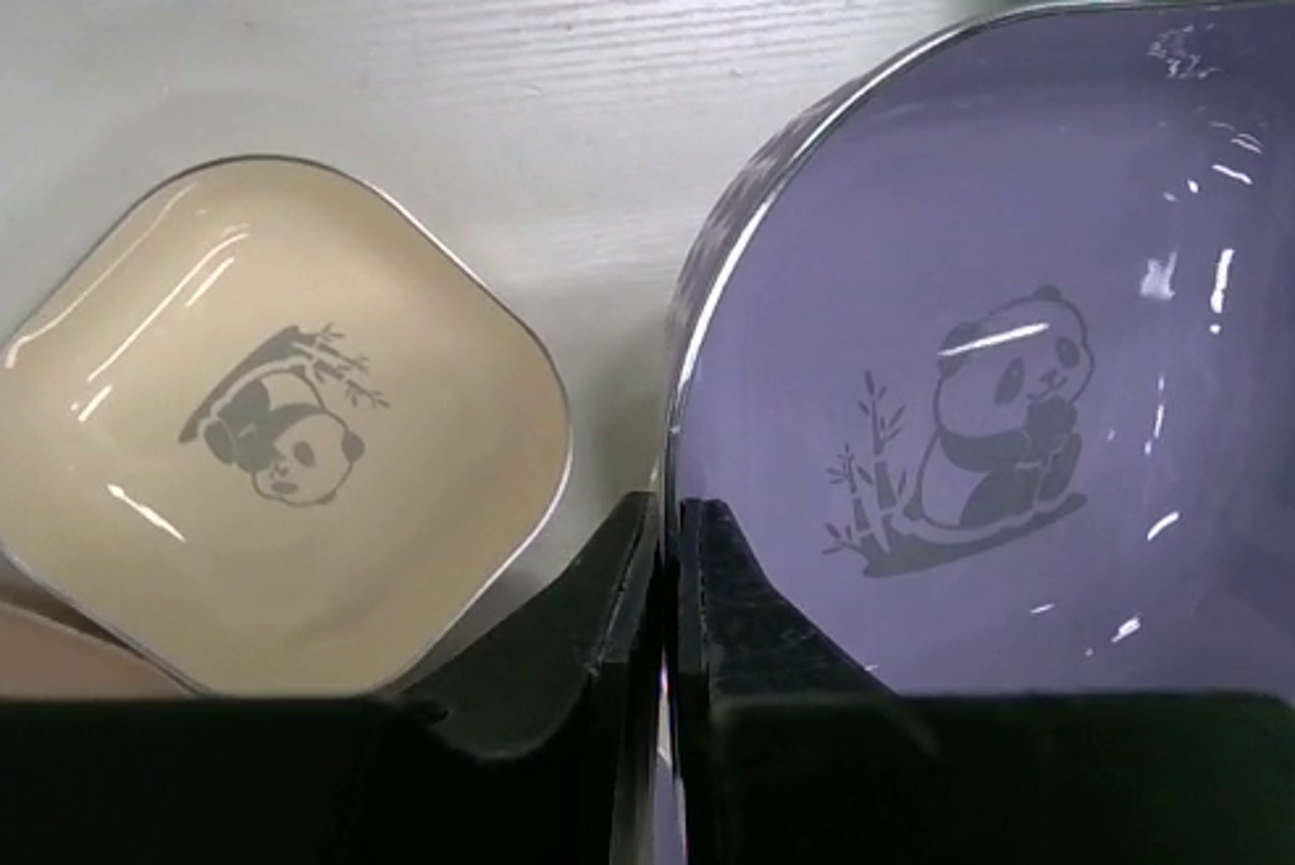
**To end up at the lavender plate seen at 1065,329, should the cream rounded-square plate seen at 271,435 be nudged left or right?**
Right.

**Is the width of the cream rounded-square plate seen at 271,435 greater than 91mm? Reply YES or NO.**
YES.

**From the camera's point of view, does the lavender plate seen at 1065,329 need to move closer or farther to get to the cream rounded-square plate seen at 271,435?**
Farther.

